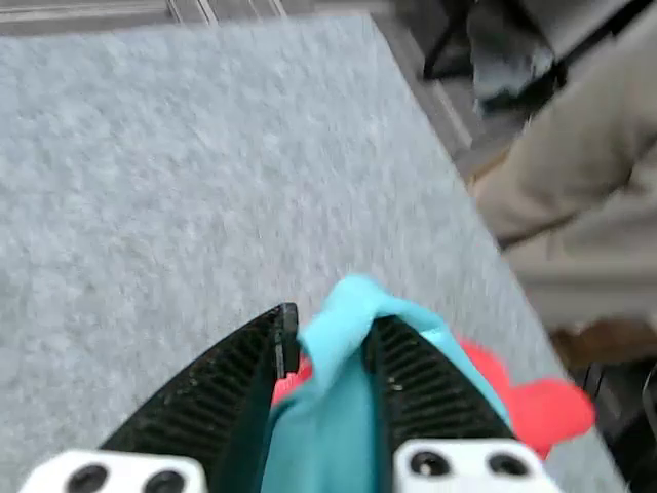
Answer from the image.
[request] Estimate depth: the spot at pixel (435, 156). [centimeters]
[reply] Approximately 38.4 cm.
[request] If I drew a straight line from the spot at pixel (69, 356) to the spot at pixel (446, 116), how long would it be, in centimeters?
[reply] Approximately 135.2 cm.
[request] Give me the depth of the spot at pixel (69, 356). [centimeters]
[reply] Approximately 24.9 cm.
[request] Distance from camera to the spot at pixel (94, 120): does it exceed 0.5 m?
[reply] Nope.
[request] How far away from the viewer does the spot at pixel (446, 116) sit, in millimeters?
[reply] Approximately 1417 mm.
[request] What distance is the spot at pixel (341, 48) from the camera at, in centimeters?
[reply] Approximately 39.8 cm.
